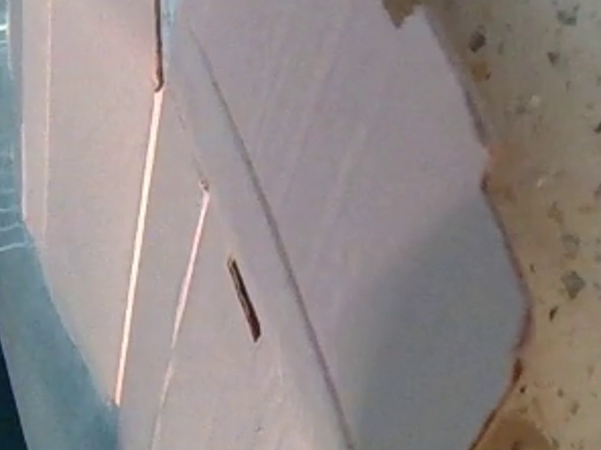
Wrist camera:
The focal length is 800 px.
Query: How far away does the spot at pixel column 269, row 106 sit from the point where this was shot?
Result: 136 millimetres.
Query: how about the spot at pixel column 254, row 268, is it farther than 200 millimetres from the camera
Result: No.
Query: Between the spot at pixel column 396, row 57 and the spot at pixel column 124, row 80, which is at greater depth?
Result: The spot at pixel column 124, row 80.
Query: Can you see whether the spot at pixel column 17, row 333 or the spot at pixel column 530, row 3 is farther from the camera?
Result: The spot at pixel column 17, row 333.
Query: How much distance lies between the spot at pixel column 124, row 80 and the spot at pixel column 269, row 106, point to point?
Result: 98 millimetres.
